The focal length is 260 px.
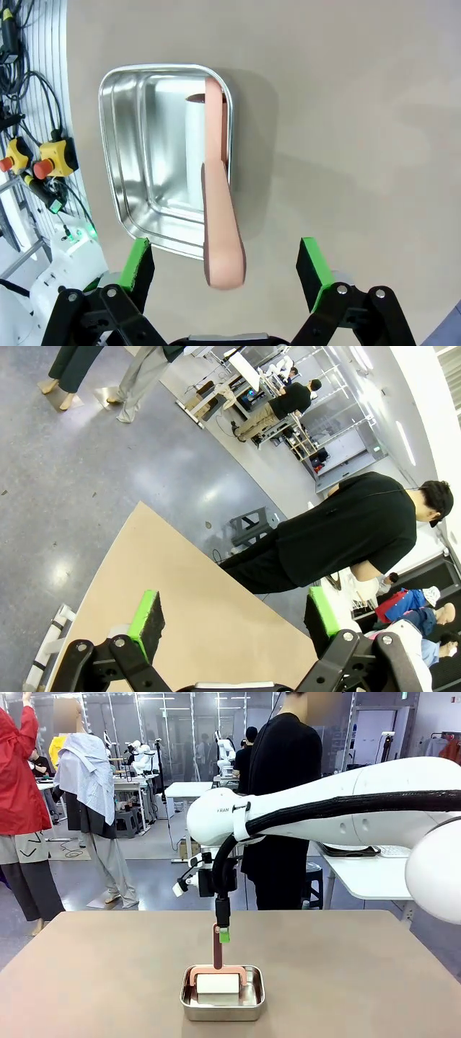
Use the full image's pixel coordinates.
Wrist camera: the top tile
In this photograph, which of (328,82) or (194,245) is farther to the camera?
(194,245)

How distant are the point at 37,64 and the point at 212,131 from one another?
0.58 metres

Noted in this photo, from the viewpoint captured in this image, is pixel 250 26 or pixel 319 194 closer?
pixel 250 26

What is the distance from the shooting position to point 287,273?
305 millimetres

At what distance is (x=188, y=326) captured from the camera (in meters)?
0.43

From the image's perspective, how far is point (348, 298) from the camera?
0.09 m

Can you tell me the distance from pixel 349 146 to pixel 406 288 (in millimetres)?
214

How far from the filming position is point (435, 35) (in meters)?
0.15

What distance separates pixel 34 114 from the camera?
0.53 metres

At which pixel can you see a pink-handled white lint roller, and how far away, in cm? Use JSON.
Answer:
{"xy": [220, 217], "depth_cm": 13.5}

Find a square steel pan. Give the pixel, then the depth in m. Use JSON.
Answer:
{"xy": [115, 144], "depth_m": 0.242}

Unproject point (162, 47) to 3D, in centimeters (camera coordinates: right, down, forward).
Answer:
(-6.8, -12.9, 23.2)

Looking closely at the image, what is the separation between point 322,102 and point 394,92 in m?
0.07

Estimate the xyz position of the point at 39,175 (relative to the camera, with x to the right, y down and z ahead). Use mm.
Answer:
(-413, -4, 458)

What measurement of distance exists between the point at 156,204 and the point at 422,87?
312mm

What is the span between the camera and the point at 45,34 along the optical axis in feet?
1.38

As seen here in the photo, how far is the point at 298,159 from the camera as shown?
0.24 m

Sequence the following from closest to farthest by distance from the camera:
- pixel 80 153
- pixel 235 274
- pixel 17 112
1. pixel 235 274
2. pixel 80 153
3. pixel 17 112

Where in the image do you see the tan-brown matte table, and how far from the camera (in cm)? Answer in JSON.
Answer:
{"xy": [345, 144], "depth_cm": 22.1}

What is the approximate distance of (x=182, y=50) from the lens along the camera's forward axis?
0.23 m
